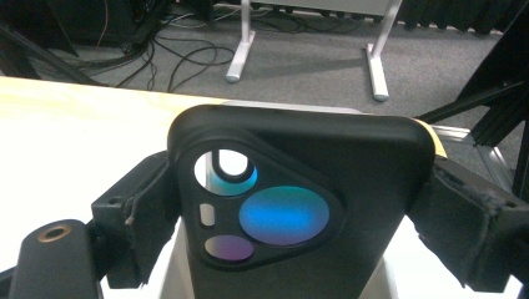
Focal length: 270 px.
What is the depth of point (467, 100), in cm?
105.4
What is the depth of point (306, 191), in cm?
8.0
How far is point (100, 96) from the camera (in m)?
0.35
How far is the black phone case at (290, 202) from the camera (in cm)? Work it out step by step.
Physical size: about 7.2 cm
Edge pixels: (181, 202), (412, 202)
Size in pixels = 412 - 181 = 231 px
Depth = focal length * physical size / size in pixels = 270 * 7.2 / 231 = 8.4 cm
